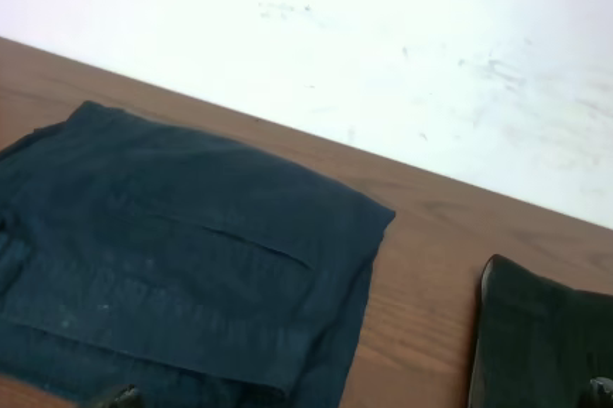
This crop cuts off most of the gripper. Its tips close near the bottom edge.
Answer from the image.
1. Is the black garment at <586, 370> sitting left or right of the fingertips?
right
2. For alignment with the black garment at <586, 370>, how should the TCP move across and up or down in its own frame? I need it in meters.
right by 0.167 m / down by 0.162 m
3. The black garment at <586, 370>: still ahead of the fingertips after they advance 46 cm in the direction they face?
no
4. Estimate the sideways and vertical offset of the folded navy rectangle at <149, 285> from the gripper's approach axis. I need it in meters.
left by 0.121 m / down by 0.064 m
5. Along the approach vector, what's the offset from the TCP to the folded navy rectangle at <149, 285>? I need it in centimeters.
15.2 cm
